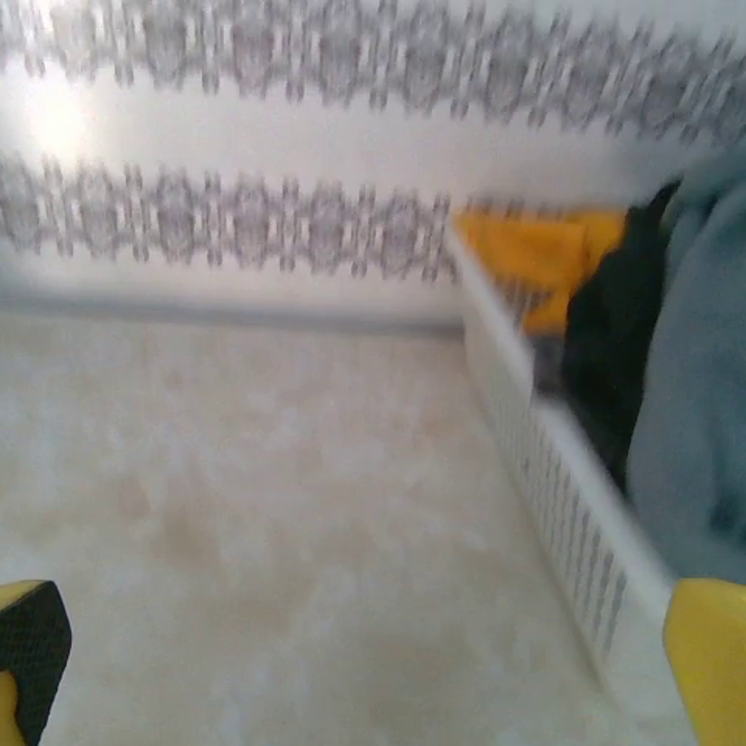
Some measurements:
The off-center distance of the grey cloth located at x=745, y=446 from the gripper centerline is 5 inches to the right.
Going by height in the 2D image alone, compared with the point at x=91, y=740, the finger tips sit higher.
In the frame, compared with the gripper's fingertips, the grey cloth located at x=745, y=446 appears higher.
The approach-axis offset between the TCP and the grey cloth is 4 inches.
